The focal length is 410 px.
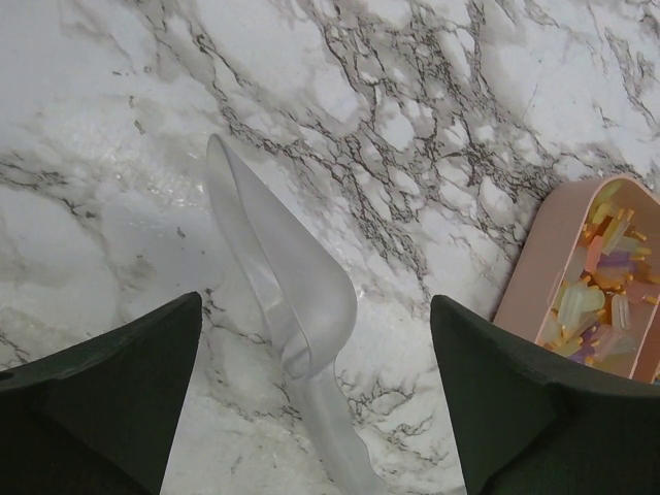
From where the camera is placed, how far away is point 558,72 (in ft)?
0.970

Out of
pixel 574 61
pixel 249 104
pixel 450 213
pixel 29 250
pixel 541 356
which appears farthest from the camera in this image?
pixel 574 61

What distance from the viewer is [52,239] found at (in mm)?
184

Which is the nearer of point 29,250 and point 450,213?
point 29,250

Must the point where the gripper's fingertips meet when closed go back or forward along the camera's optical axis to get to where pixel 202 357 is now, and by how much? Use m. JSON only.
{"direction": "forward", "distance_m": 0.064}

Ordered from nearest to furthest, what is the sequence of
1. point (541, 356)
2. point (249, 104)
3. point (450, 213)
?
point (541, 356)
point (249, 104)
point (450, 213)

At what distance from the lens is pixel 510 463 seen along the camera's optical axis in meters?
0.082

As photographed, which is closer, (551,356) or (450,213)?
(551,356)

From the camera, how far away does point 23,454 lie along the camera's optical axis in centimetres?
6.4

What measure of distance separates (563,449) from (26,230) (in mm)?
215

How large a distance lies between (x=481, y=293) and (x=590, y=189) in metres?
0.097

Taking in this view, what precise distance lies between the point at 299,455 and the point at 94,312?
0.454 ft

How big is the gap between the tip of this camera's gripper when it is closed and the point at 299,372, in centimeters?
9.9

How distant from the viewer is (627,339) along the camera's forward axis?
0.287 metres

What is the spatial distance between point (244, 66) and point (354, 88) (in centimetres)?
6.4

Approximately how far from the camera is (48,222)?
0.184m

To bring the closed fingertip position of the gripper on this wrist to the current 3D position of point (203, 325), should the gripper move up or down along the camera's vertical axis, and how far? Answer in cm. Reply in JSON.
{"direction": "down", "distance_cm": 1.9}

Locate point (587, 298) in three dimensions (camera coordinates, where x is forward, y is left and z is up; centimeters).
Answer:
(28.1, -17.8, -3.2)

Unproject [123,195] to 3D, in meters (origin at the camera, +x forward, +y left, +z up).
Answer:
(0.194, 0.102, 0.028)

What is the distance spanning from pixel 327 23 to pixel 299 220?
0.113 meters

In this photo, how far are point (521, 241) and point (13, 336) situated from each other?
30.6 cm

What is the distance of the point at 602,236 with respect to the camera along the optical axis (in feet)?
0.929

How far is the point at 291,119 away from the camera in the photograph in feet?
0.732

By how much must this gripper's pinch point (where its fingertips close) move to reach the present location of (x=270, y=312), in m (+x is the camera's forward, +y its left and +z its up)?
(0.076, 0.028, -0.015)

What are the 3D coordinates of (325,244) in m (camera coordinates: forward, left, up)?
(0.235, 0.005, 0.004)

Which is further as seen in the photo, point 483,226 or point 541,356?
point 483,226

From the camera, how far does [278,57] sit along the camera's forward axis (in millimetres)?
218
